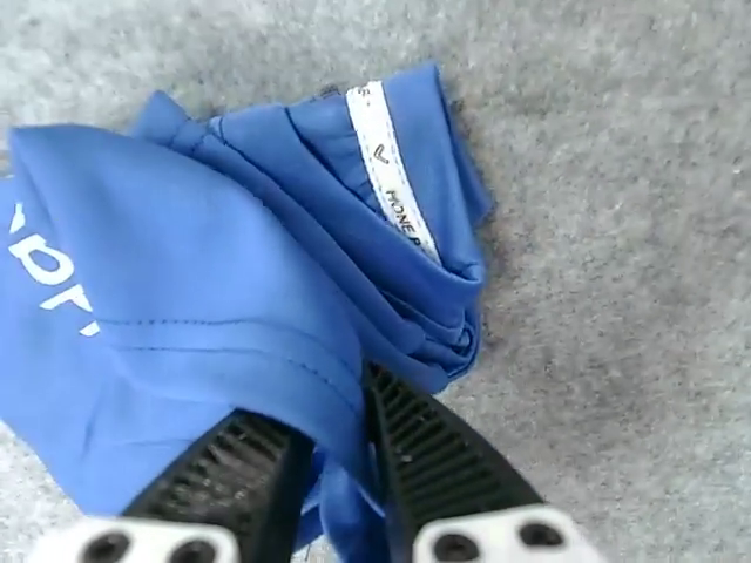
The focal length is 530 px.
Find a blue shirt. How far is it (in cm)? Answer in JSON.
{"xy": [293, 205], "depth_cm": 14.2}
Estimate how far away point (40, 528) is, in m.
0.240
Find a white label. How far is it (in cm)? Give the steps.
Position in the image: (366, 100)
Opposite edges: (360, 87), (412, 241)
Apparent span = √((412 - 360)² + (241 - 87)²) = 163 px
Real span ≈ 4.4 cm
Depth = focal length × real span / apparent span = 530 × 4.4 / 163 = 14.3 cm
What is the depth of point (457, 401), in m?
0.205
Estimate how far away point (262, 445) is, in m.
0.096
